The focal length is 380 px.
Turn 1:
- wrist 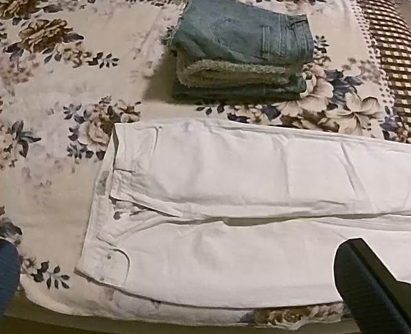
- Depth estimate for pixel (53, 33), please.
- 103 cm
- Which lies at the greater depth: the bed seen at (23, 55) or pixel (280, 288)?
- the bed seen at (23, 55)
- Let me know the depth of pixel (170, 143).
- 85 cm
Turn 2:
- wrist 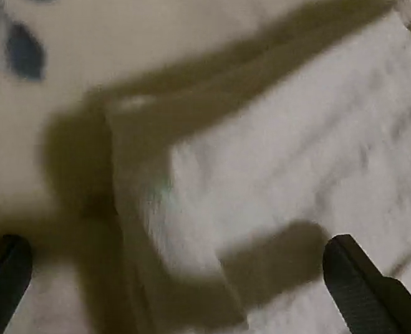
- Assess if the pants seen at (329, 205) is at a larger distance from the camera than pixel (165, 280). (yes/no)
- yes
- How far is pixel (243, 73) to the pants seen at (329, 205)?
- 6 cm
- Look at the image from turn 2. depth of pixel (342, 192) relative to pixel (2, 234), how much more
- 4 cm
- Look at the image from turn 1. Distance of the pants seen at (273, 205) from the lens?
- 78 cm
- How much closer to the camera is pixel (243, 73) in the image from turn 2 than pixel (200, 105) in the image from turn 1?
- 77 cm
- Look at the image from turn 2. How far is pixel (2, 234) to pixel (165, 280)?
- 5 cm
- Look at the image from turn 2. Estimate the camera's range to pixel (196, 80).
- 13 cm
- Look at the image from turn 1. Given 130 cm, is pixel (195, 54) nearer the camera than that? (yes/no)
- yes
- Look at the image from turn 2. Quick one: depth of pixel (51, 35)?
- 10 cm
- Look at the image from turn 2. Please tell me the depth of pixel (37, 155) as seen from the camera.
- 11 cm
